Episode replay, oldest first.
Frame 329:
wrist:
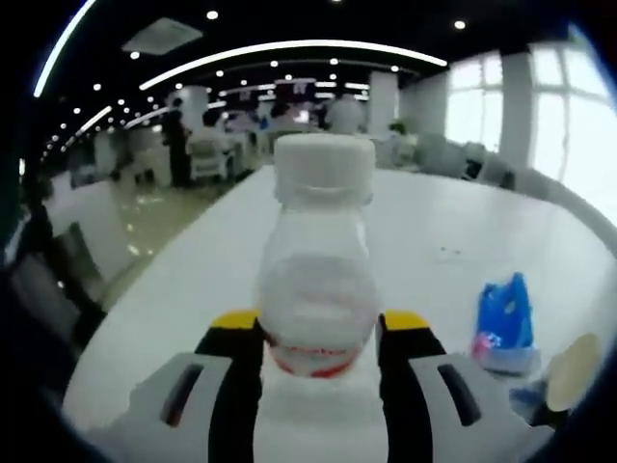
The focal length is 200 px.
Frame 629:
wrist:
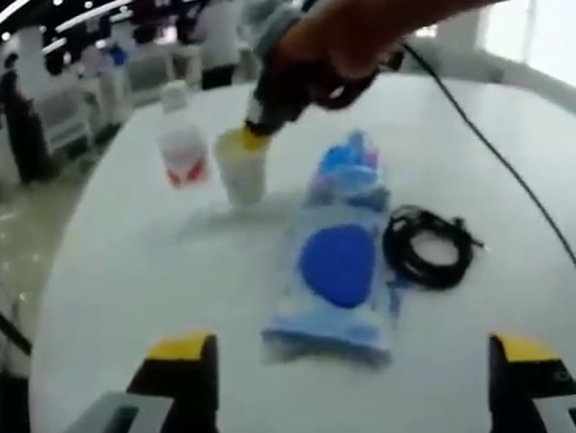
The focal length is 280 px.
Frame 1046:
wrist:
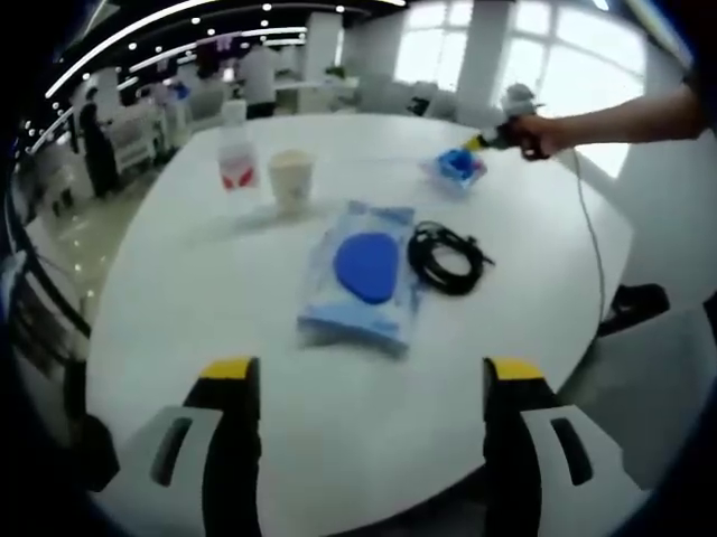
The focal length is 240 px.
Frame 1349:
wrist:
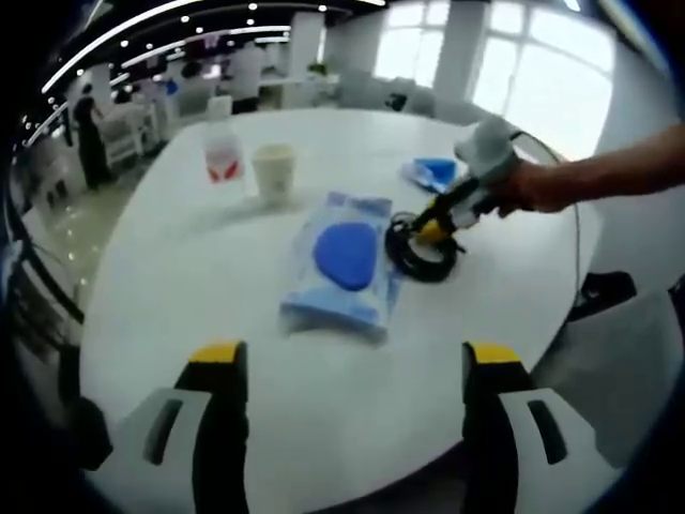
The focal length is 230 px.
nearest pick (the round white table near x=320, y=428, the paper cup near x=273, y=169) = round white table
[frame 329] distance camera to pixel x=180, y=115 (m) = 2.21
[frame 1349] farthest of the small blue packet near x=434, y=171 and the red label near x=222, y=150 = small blue packet
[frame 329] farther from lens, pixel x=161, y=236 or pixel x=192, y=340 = pixel x=161, y=236
